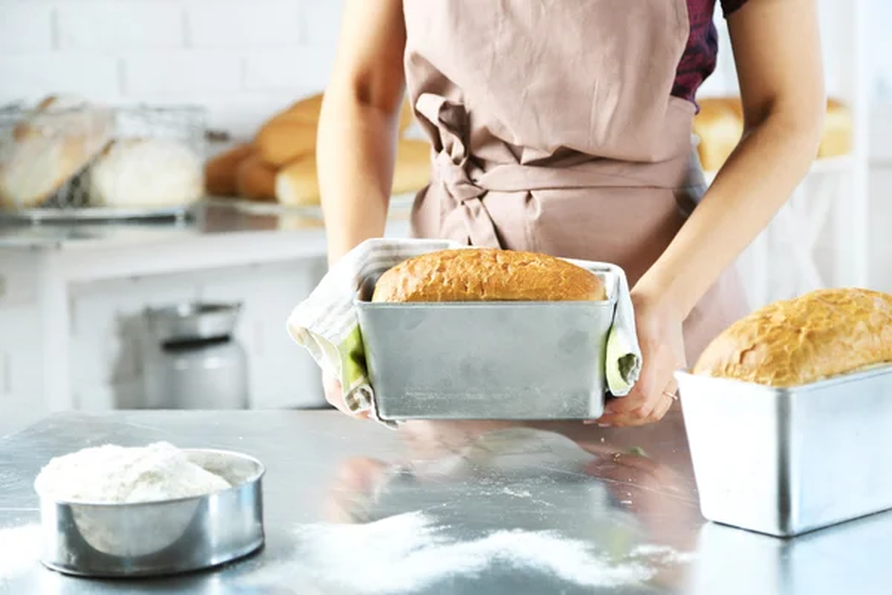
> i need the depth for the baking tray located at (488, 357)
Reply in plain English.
Approximately 168 cm.
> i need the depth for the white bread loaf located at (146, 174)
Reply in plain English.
Approximately 361 cm.
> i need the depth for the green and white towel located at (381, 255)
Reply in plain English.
Approximately 184 cm.
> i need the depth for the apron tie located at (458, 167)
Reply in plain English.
Approximately 229 cm.
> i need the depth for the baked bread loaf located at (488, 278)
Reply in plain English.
Approximately 169 cm.
